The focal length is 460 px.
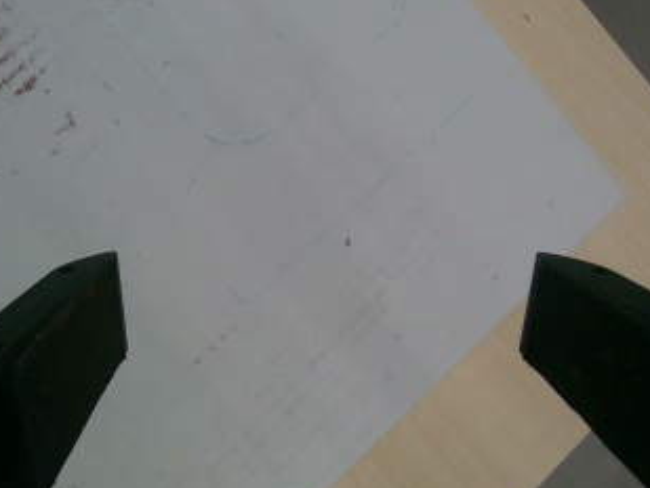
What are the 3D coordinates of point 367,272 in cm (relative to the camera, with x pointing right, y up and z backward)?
(2.6, -1.8, -30.2)

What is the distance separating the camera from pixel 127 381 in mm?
268

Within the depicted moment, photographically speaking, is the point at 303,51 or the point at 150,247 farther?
the point at 303,51

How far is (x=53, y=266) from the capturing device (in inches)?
10.32

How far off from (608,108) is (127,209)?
36.1 centimetres

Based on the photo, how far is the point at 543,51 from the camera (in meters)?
0.36

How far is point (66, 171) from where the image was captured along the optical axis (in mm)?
266

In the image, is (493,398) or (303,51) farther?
(493,398)

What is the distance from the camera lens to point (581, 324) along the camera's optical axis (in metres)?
0.09

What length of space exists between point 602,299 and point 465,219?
0.24m

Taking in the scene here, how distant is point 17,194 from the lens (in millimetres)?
259

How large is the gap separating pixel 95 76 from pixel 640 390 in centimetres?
30.2

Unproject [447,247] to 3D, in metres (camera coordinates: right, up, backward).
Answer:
(0.080, -0.002, -0.315)

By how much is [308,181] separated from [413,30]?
5.08 inches

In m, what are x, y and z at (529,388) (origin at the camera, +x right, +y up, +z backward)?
(0.141, -0.101, -0.334)

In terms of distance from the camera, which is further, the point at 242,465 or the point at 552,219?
the point at 552,219

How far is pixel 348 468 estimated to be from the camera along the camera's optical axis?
29.2 centimetres

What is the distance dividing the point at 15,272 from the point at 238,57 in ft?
0.63

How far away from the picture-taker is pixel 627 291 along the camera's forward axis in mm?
83

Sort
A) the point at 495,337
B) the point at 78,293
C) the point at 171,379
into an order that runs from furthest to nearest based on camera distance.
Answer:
the point at 495,337 → the point at 171,379 → the point at 78,293

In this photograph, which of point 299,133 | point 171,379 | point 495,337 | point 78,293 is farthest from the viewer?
point 495,337

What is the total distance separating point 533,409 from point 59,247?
1.099 feet

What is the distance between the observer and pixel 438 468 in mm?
320
